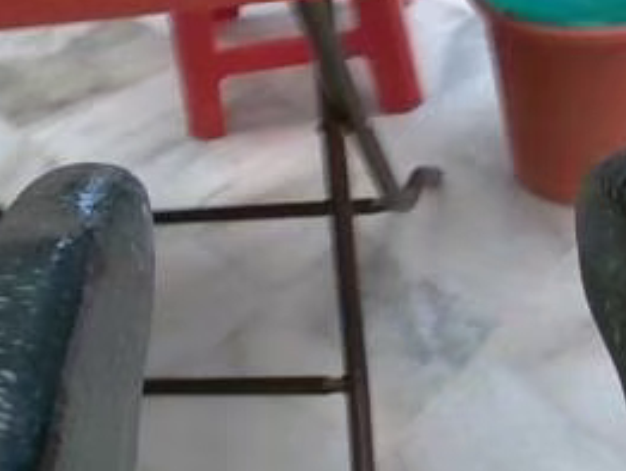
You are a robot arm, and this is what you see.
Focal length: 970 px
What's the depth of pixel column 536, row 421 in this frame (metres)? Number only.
0.956
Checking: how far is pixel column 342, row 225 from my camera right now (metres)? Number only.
0.809
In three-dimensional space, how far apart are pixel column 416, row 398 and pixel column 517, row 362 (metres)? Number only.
0.112
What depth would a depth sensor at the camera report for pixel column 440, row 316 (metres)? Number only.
1.091
